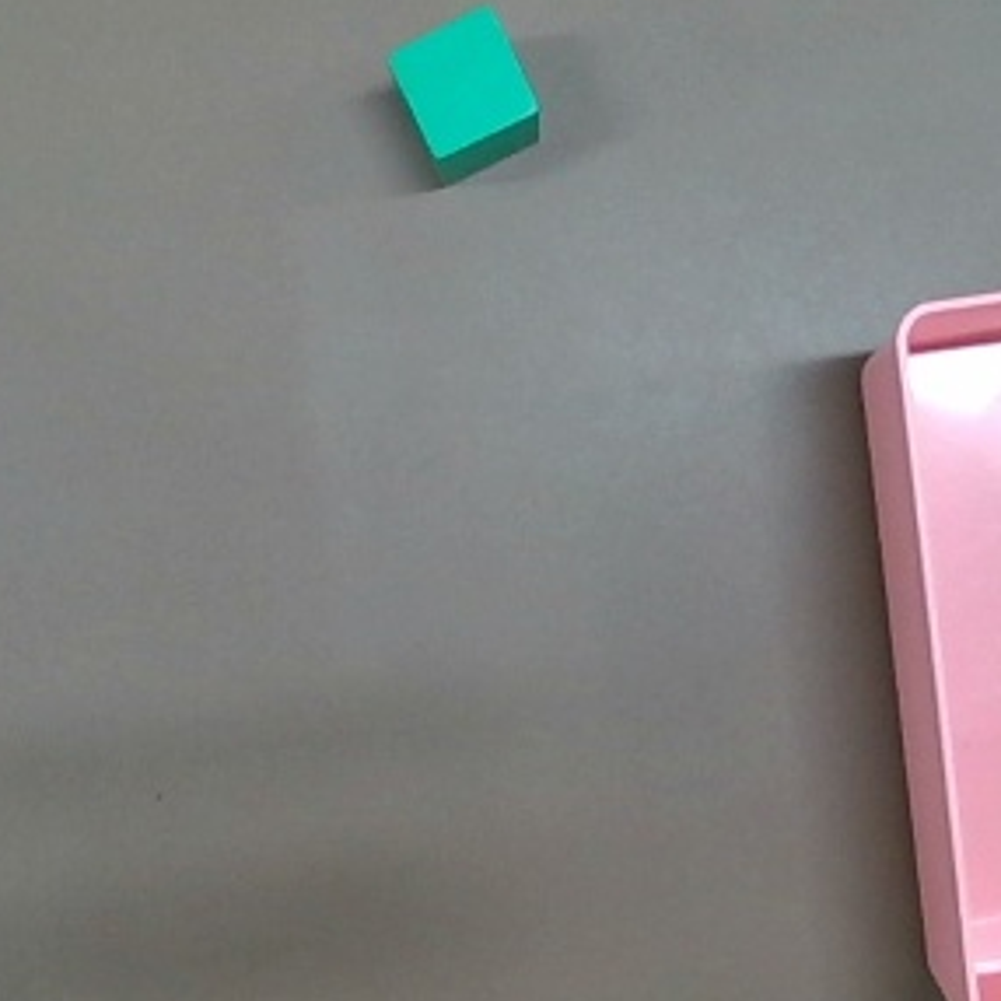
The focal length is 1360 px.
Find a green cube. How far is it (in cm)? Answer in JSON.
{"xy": [477, 110], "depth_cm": 56.0}
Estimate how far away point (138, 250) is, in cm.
62.0
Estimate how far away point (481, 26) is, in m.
0.555
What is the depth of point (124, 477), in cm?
63.2
